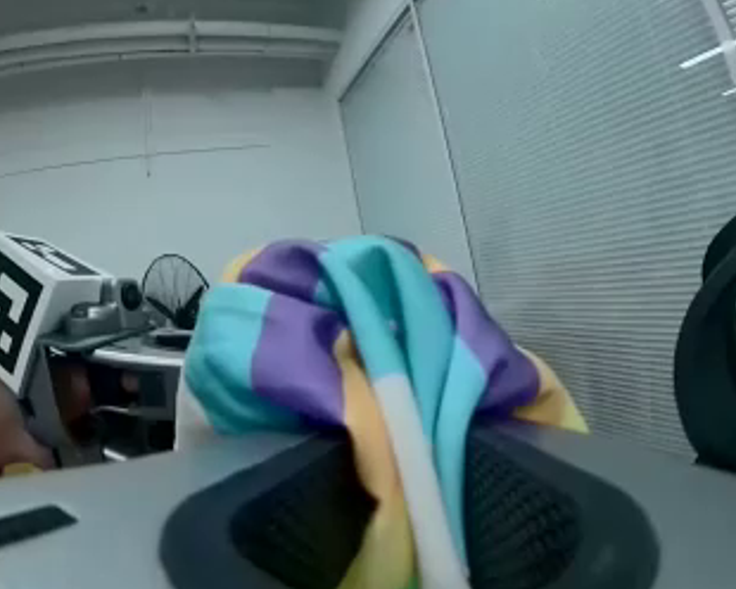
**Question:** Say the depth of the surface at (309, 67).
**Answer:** The camera is 233.9 centimeters from the surface at (309, 67).

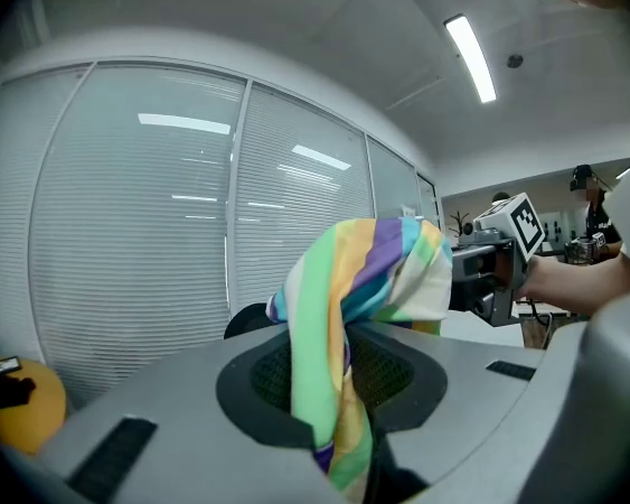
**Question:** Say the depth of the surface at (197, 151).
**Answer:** The camera is 64.2 centimeters from the surface at (197, 151).

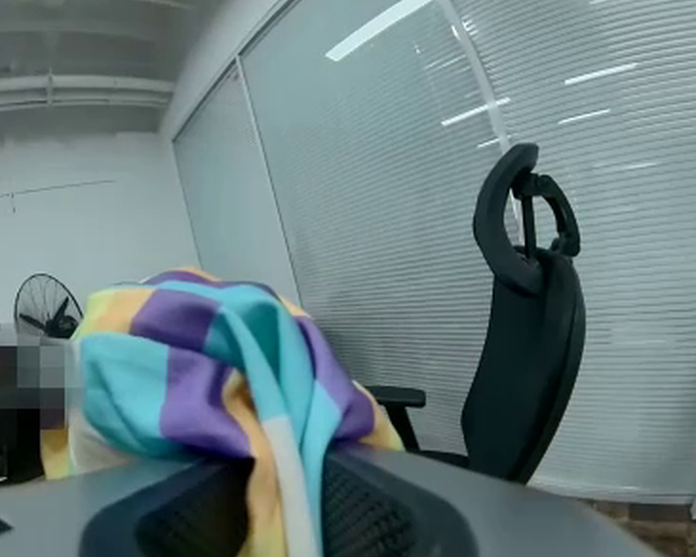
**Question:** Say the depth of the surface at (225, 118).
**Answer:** The camera is 154.1 centimeters from the surface at (225, 118).

